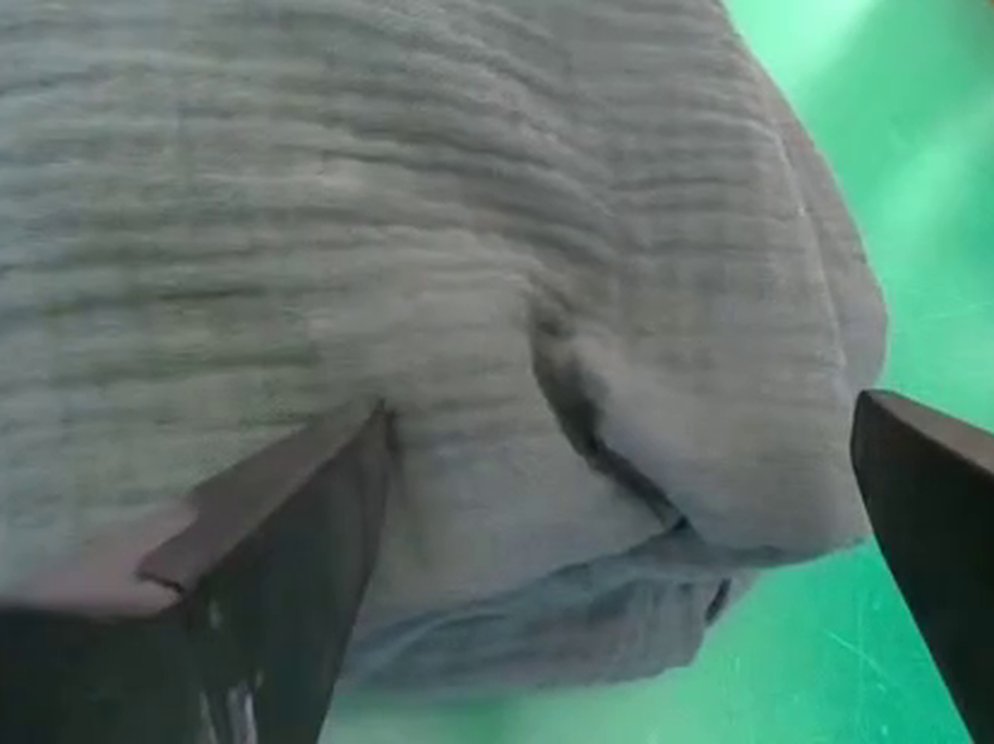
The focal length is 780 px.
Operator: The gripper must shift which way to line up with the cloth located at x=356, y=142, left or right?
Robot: Left for the cloth located at x=356, y=142.
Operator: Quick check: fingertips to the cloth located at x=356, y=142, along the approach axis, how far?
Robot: 0.020 meters ahead.
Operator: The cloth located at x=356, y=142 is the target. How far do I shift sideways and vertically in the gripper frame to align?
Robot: Go 0.038 meters to the left and 0.038 meters up.
